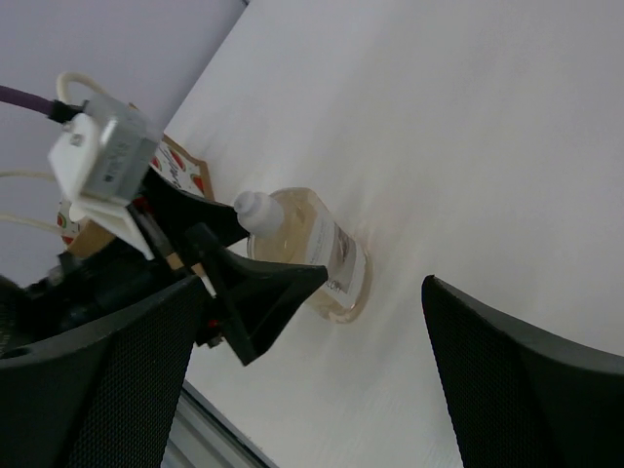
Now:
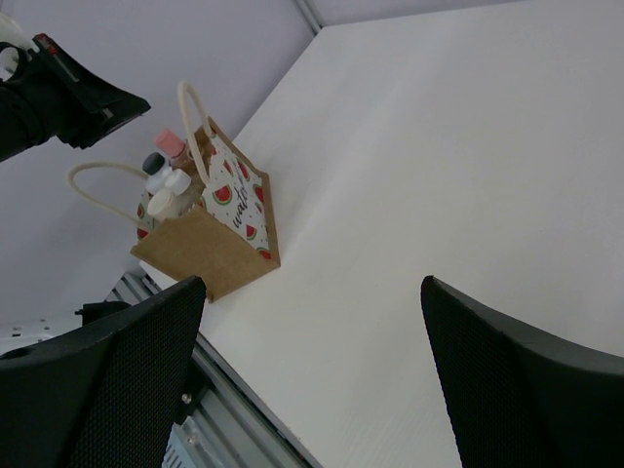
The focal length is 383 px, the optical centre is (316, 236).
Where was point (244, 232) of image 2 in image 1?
hidden
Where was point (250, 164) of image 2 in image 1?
[184, 152]
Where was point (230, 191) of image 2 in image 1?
hidden
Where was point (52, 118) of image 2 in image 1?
moved
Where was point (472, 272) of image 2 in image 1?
[427, 255]
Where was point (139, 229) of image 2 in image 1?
[64, 237]
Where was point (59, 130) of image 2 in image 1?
moved
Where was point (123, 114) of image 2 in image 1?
moved
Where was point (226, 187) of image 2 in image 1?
hidden
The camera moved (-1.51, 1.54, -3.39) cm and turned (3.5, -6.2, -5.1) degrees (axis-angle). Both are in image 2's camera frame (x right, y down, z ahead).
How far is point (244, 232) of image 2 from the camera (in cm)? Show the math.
Match in image 1: hidden, so can't triangulate
Depth: about 53.8 cm
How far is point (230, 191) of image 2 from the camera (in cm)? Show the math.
Match in image 1: hidden, so can't triangulate
Depth: about 53.9 cm
